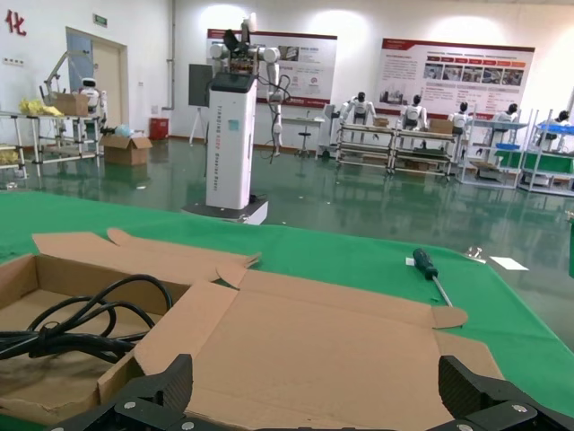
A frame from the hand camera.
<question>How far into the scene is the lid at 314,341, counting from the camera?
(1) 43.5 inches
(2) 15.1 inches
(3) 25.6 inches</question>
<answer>(2)</answer>
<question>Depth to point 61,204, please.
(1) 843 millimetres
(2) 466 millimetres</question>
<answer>(1)</answer>
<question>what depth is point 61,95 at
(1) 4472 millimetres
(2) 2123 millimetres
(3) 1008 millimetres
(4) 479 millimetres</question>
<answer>(1)</answer>
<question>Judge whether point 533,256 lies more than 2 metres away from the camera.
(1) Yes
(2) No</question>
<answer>(1)</answer>
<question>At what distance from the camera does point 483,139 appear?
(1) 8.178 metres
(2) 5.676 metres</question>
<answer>(2)</answer>
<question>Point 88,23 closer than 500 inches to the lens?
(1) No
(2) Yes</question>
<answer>(2)</answer>
